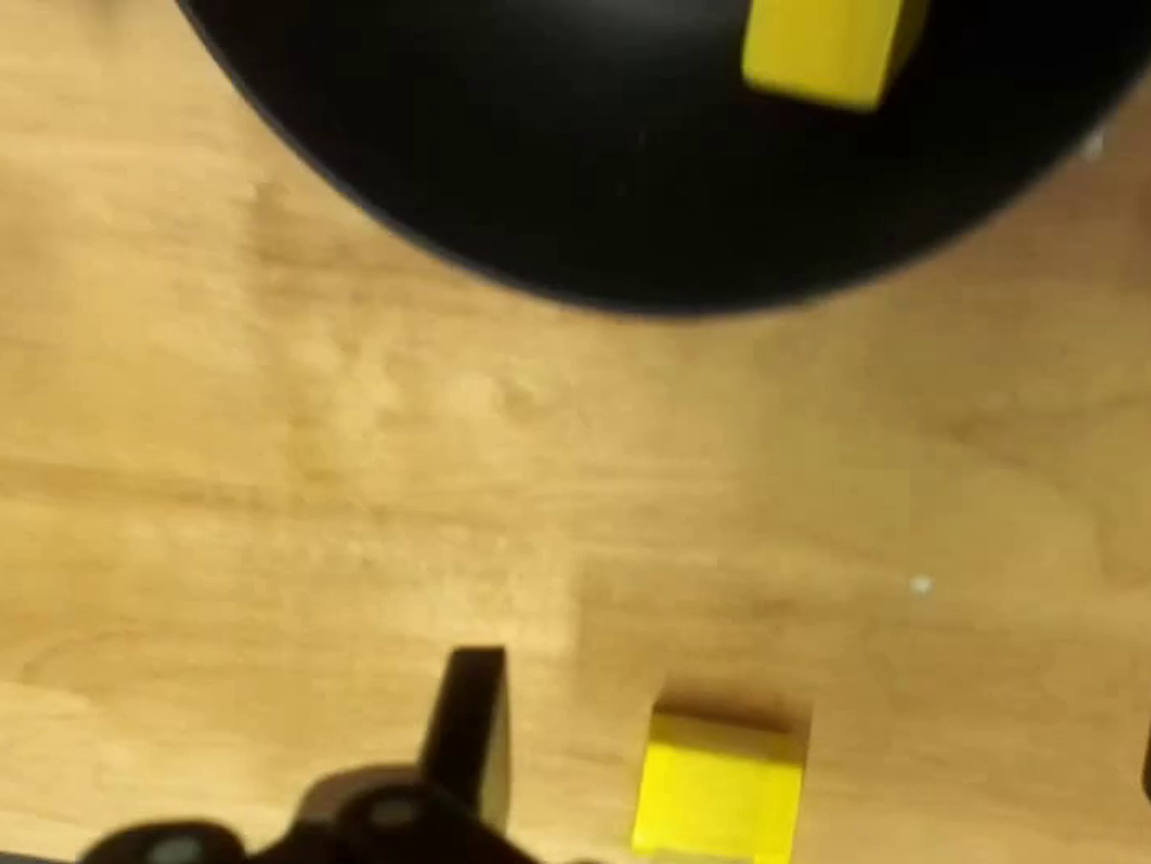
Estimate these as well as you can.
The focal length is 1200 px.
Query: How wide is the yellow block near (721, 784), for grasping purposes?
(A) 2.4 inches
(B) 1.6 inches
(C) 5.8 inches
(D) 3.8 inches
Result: B
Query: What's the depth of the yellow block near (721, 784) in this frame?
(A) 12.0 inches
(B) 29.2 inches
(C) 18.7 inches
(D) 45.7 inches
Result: A
